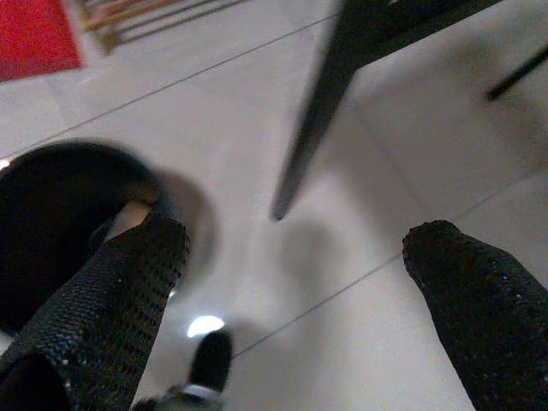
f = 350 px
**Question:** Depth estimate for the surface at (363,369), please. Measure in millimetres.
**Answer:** Depth: 658 millimetres.

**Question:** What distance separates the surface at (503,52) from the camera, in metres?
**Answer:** 0.863 metres or so.

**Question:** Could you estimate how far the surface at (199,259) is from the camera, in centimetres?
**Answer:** Somewhere near 66.6 centimetres.

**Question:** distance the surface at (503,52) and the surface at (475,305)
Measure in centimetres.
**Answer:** 104.0 centimetres or so.

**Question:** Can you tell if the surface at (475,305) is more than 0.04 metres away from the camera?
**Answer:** Yes

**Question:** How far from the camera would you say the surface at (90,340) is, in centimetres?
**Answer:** Estimated at 5.8 centimetres.

